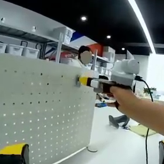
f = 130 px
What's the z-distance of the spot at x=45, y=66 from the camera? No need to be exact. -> 13 in
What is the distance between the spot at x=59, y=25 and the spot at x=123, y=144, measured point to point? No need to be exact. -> 138 in
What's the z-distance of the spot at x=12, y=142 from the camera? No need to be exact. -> 10 in
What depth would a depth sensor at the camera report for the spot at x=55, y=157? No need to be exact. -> 15 in
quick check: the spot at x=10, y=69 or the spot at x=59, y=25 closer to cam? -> the spot at x=10, y=69
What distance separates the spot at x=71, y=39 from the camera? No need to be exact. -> 151 in
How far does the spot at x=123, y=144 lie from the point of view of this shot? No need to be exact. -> 24 in
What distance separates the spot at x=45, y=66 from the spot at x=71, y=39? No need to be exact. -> 148 in
